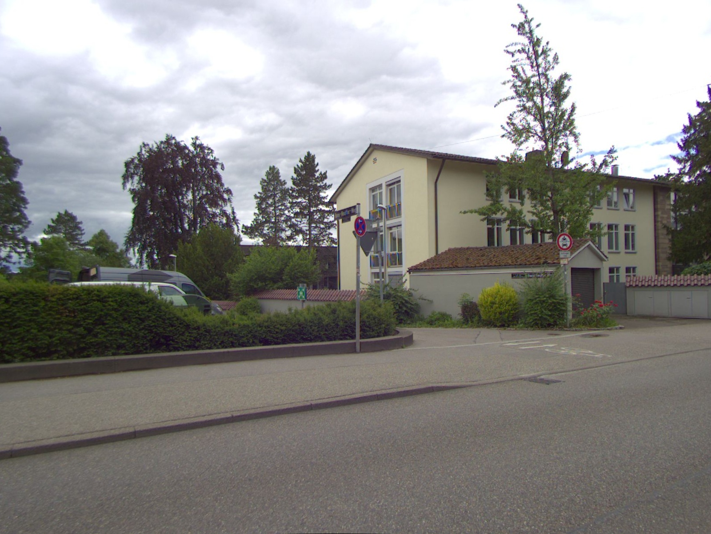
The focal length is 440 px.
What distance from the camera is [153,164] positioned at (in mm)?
46876

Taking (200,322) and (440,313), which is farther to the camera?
(440,313)

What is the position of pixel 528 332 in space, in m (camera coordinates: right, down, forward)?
(5.24, 1.90, 13.52)

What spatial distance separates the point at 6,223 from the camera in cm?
5161

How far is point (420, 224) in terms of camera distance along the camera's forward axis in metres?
25.4

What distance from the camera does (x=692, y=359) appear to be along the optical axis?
905cm

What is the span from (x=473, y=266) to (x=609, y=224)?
20.3m

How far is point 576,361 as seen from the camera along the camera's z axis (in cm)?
884

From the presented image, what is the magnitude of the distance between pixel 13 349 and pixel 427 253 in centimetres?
2085

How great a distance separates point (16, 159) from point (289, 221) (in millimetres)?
32393

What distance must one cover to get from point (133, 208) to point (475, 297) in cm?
4371

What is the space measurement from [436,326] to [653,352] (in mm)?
7336

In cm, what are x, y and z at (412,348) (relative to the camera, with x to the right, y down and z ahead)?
(125, 173, 976)

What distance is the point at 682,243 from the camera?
27282 millimetres

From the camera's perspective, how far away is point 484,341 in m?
11.2

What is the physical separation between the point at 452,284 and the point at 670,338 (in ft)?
26.1

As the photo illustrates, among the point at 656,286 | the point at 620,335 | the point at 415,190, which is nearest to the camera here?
the point at 620,335

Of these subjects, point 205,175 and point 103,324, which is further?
point 205,175

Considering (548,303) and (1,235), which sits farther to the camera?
(1,235)

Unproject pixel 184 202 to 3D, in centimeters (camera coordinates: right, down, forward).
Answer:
(-1925, -701, 4859)

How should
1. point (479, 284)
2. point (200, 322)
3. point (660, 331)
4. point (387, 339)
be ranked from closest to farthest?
1. point (200, 322)
2. point (387, 339)
3. point (660, 331)
4. point (479, 284)

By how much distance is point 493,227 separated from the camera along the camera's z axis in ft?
90.0

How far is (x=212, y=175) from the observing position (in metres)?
55.3
